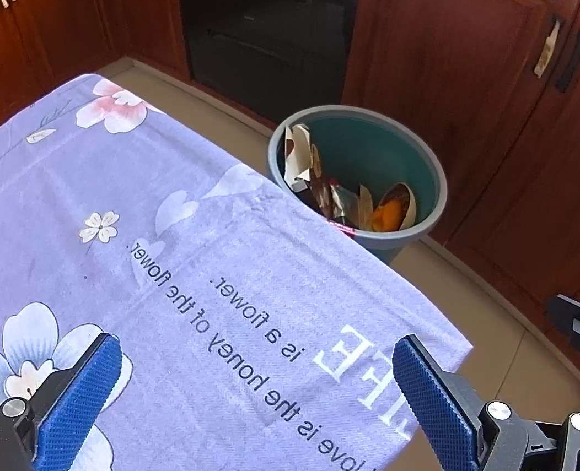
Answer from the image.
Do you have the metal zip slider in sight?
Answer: No
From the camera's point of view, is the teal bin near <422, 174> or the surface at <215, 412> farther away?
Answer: The teal bin near <422, 174>
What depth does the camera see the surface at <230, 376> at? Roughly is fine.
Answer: ~209 mm
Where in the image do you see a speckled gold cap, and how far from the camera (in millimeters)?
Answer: I don't see the speckled gold cap anywhere in the frame.
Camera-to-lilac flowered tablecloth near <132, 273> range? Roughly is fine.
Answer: ~244 mm
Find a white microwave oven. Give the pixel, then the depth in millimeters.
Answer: I'd need a view that shows the white microwave oven, and this one doesn't.
